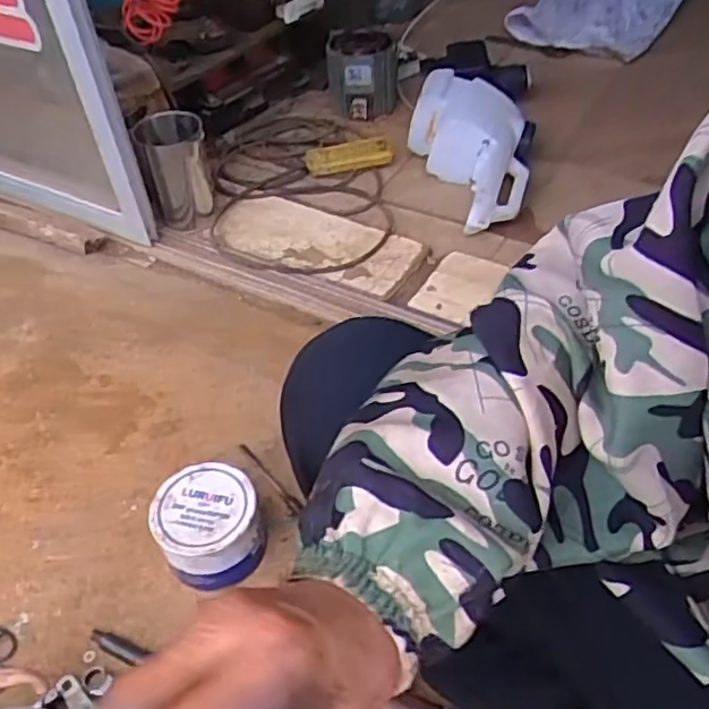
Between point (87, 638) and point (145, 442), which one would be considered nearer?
point (87, 638)

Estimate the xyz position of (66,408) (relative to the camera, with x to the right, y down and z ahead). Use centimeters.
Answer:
(-44.0, 8.2, 108.9)

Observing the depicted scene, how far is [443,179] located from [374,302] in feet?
1.408

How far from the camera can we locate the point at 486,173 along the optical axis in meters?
1.442

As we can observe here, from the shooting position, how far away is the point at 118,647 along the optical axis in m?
0.818

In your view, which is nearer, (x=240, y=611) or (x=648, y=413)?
(x=240, y=611)

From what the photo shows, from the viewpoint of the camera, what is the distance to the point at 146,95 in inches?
60.77

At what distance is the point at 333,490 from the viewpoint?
0.332 m

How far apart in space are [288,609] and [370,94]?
1.731 metres

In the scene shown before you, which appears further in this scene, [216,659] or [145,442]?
[145,442]

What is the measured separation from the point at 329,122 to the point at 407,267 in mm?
655

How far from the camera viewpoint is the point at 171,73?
5.354 ft

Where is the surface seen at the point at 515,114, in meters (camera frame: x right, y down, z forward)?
(0.362, -0.537, 1.601)

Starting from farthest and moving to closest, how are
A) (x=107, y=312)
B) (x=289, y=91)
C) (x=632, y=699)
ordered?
(x=289, y=91) → (x=107, y=312) → (x=632, y=699)

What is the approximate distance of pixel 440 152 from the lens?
1.501 metres

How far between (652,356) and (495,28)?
2.305m

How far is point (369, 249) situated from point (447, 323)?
25.8cm

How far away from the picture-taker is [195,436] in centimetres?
103.2

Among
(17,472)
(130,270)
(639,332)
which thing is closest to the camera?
(639,332)

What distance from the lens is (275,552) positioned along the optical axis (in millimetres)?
904

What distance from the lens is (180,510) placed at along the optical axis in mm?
843

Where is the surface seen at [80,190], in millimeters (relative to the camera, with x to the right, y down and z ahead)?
(-603, -361, 1573)

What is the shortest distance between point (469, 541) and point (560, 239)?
215 mm
